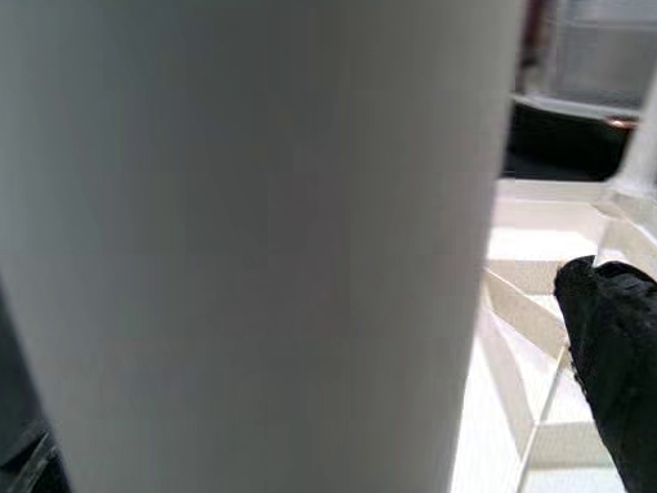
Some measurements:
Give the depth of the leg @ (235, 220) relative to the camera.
about 4.3 cm
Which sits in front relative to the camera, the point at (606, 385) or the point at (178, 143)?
the point at (178, 143)
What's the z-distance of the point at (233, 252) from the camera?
about 4.5 cm
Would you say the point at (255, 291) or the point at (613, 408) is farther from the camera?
the point at (613, 408)
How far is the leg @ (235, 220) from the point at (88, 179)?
about 1.3 cm
